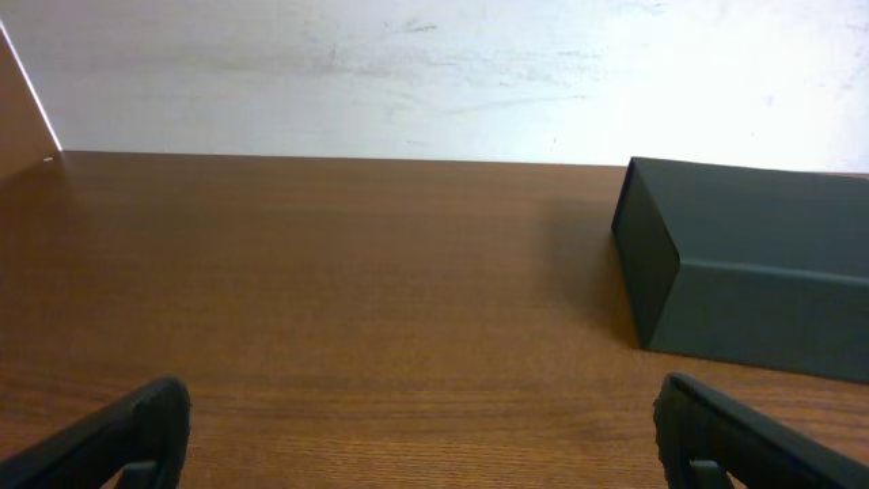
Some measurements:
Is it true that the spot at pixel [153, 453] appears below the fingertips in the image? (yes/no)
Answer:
yes
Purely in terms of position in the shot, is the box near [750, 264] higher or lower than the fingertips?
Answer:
higher
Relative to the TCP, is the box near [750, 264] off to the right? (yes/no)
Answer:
yes
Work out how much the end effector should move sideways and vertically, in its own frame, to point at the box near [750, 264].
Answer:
19.9 cm right and 5.9 cm down
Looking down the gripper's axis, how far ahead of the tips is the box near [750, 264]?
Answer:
roughly 17.1 cm
